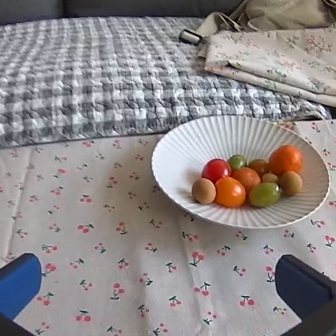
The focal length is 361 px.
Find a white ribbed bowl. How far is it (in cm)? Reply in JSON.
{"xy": [302, 205], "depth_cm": 37.6}
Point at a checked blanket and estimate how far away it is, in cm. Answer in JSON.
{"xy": [65, 88], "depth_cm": 54.5}
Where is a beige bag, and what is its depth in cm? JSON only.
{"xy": [298, 2], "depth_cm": 75.6}
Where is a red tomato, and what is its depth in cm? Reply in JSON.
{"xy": [214, 170], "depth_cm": 42.0}
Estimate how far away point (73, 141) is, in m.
0.526
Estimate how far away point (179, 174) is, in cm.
43.4
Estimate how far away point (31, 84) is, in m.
0.549
